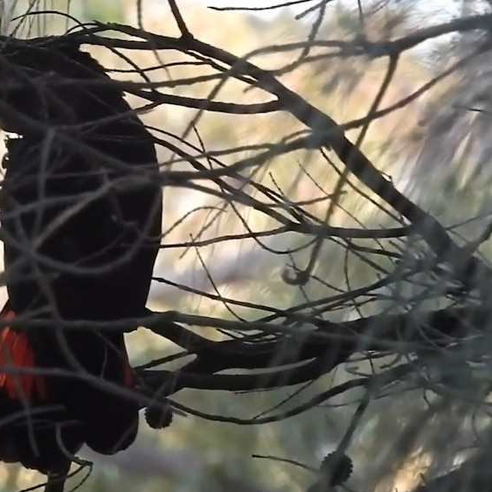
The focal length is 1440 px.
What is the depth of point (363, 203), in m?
1.417
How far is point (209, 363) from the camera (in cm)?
159.4
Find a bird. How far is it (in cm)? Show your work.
Position in the image: (65, 257)
Opposite edges: (54, 470), (72, 40)
Size in pixels = √((72 - 54)² + (470 - 40)²) = 430 px
Actual size ≈ 45.0 cm
Distance from the camera = focal length × actual size / size in pixels = 1440 × 45.0 / 430 = 150.7 cm
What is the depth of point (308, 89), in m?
1.304
